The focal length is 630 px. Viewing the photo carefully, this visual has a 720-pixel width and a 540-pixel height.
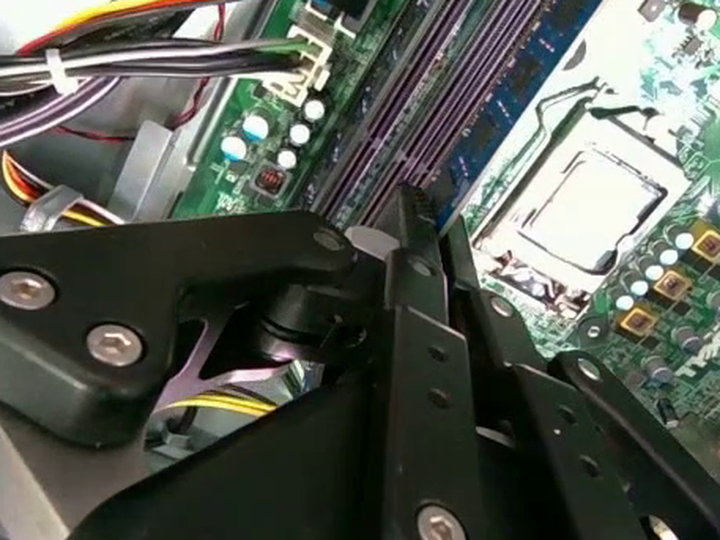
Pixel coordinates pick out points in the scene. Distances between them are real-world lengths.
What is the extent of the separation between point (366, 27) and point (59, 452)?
0.145 metres

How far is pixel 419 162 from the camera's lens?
0.650ft

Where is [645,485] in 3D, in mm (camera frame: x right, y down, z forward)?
(48, 36, 104)

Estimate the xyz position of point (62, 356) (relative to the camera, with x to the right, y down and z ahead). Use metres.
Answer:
(-0.033, 0.010, 0.070)

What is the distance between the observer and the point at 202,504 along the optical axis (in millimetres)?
65

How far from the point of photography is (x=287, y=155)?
0.191 metres

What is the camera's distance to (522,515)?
0.083m

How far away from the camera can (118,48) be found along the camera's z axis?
135 mm

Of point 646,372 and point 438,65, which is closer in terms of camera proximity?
point 438,65

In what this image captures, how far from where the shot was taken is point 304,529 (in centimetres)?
6.8

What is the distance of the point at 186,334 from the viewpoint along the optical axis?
100 mm

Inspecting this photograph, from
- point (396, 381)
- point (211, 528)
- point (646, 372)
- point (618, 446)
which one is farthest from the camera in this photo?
point (646, 372)

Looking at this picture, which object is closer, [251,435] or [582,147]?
[251,435]

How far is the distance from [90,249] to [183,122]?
13.0 cm

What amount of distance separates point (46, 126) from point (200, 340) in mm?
82

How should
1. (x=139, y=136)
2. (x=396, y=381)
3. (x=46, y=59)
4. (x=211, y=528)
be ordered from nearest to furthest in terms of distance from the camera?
(x=211, y=528)
(x=396, y=381)
(x=46, y=59)
(x=139, y=136)

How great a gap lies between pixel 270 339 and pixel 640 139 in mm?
143

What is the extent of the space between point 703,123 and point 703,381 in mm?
111

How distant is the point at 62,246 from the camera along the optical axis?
85 millimetres

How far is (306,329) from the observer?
0.372 ft

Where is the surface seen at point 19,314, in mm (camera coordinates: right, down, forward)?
(-39, 5, 71)

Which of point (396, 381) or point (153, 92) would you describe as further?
point (153, 92)
